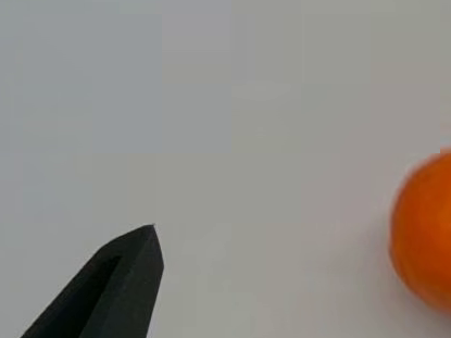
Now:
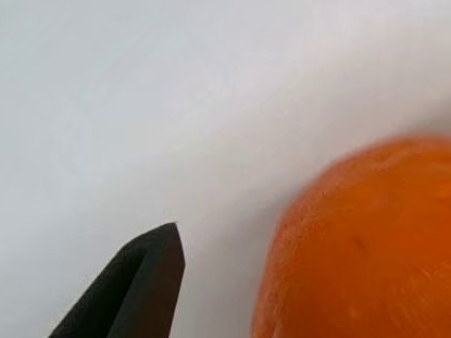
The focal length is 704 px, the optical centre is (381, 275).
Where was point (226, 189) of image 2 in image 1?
out of view
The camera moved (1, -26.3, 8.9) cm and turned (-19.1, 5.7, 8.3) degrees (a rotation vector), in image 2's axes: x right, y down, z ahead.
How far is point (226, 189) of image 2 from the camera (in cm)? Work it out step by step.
In image 1: out of view, so can't triangulate
Depth by eye ≈ 19.2 cm
